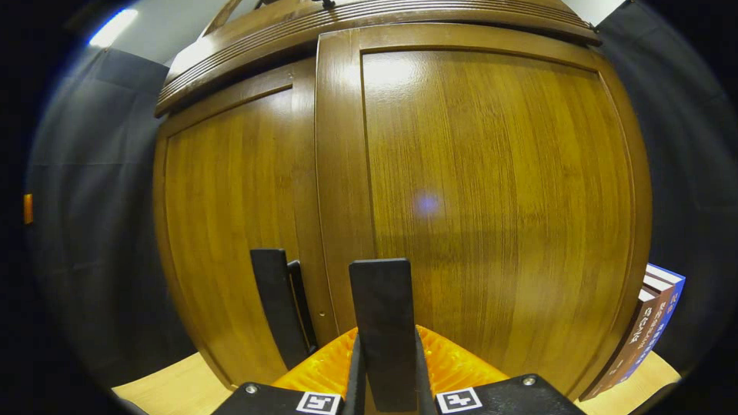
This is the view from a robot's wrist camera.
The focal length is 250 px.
From the viewpoint, pixel 178,235 is farther than pixel 348,132 by approximately 9 centimeters.
Of pixel 212,225 and pixel 515,138, the one with the larger depth is pixel 212,225.
Pixel 559,350 lies at roughly 17 centimeters from the camera.
Pixel 242,209 appears at a camera distance of 25 centimeters.
Along the camera's viewing axis, pixel 338,117 is 18 centimeters out.
